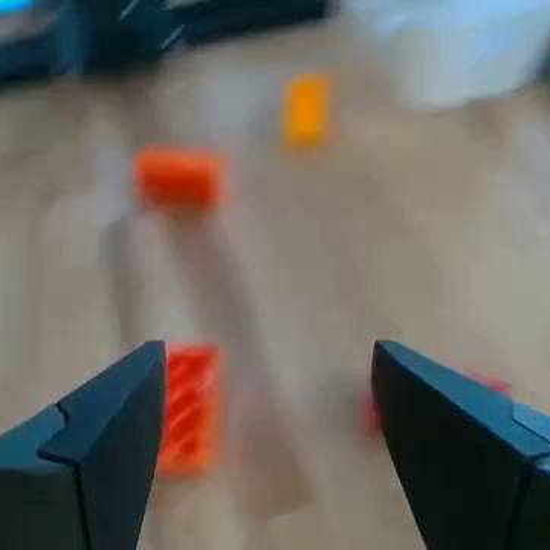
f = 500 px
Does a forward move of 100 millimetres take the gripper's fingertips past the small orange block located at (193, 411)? no
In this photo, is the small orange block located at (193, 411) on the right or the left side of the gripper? left
